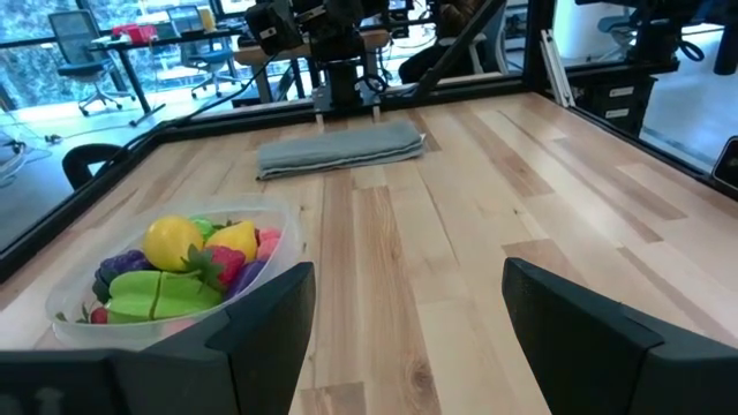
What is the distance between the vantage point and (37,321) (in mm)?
321

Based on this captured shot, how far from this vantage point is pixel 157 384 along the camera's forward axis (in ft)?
0.138

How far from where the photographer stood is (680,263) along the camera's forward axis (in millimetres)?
292

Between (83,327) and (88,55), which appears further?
(88,55)

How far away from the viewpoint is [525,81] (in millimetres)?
717

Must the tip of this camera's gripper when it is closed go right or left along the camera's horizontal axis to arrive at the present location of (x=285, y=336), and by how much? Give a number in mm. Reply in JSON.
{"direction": "left", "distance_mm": 29}

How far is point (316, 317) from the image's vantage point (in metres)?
0.289

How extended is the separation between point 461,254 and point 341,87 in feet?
1.528

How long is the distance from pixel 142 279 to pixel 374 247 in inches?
7.52

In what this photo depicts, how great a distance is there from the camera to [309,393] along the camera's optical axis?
235mm

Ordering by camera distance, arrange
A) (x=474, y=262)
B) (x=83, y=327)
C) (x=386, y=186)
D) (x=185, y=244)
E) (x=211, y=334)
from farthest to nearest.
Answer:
(x=386, y=186) > (x=474, y=262) > (x=185, y=244) > (x=83, y=327) > (x=211, y=334)

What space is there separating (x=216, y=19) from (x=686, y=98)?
4.114 metres

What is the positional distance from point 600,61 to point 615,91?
78 mm

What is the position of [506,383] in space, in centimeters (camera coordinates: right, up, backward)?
(8.1, -10.4, -22.5)

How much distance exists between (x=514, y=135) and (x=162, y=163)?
1.856 feet

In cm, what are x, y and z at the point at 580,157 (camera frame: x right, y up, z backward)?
(25.9, 6.8, -46.4)

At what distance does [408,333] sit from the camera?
26.6 cm

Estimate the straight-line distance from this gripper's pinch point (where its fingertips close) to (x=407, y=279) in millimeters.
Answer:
209

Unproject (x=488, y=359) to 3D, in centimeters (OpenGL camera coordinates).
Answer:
(7.5, -9.6, -24.1)

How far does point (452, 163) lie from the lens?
1.606 ft

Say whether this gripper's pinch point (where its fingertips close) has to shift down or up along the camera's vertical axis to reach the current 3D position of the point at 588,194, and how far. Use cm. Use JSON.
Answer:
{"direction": "up", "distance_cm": 3.7}

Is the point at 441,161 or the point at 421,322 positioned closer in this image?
the point at 421,322

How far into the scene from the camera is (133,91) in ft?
12.370

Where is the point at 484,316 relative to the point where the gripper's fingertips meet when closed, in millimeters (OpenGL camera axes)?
(71, -57, -162)

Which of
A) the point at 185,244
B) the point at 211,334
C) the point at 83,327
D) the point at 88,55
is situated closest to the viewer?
the point at 211,334

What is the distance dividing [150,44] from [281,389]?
4221mm

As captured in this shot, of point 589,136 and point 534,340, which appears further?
point 589,136
